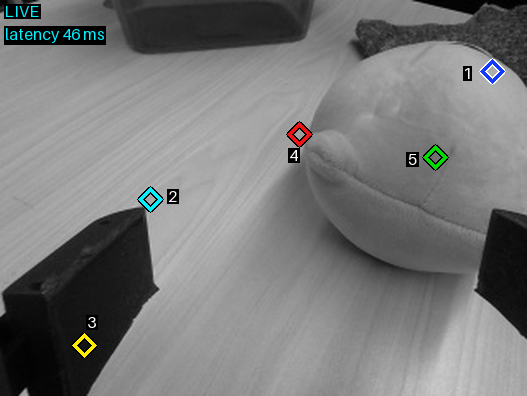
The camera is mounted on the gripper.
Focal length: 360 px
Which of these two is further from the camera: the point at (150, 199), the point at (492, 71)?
The point at (150, 199).
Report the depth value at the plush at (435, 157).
Roughly 14.2 centimeters.
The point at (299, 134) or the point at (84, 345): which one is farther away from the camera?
The point at (299, 134).
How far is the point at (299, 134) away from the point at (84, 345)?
Roughly 24.2 centimeters.
